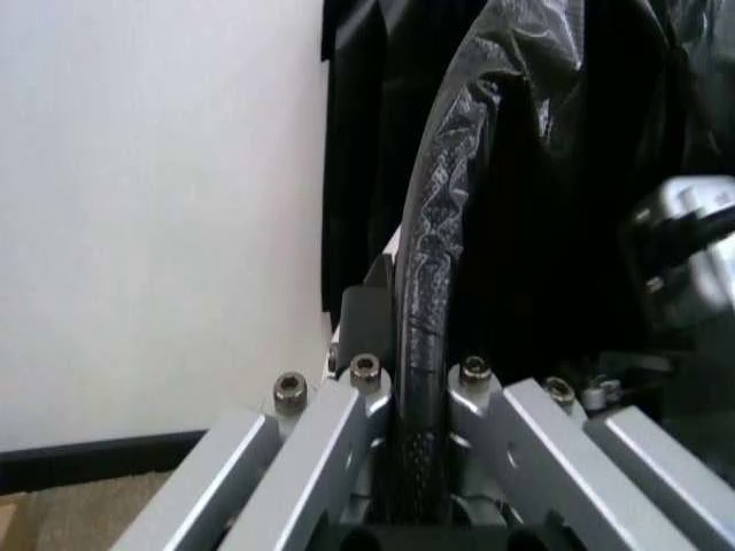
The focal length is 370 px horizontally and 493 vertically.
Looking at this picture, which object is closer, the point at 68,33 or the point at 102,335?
the point at 68,33

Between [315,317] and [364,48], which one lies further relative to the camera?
[315,317]

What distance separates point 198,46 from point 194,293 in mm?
207

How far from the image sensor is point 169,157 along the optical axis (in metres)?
0.38

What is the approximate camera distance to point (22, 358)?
41.9cm

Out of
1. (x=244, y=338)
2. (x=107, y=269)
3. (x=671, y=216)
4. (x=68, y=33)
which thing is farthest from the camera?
(x=244, y=338)

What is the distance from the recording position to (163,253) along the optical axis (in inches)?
16.39

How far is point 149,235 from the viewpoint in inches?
16.00

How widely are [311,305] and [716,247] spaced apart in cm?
41.4

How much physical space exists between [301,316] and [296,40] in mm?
250

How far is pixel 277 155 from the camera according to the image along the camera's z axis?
40.8cm

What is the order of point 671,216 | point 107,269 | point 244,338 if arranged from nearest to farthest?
1. point 671,216
2. point 107,269
3. point 244,338

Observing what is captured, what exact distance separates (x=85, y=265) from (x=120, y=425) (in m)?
0.18

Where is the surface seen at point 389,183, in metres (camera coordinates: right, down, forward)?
(0.027, -0.074, 0.379)

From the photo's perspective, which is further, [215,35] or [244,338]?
[244,338]

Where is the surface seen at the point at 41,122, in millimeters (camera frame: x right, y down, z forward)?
(-300, -110, 343)

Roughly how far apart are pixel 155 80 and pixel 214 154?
7.1 centimetres

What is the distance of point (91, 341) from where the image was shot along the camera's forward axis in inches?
17.07

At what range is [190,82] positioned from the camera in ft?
1.19

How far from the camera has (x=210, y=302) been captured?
1.489 feet

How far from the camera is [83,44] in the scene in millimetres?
329

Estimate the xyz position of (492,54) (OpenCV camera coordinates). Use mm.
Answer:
(39, -51, 111)

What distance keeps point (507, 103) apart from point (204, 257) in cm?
39.2
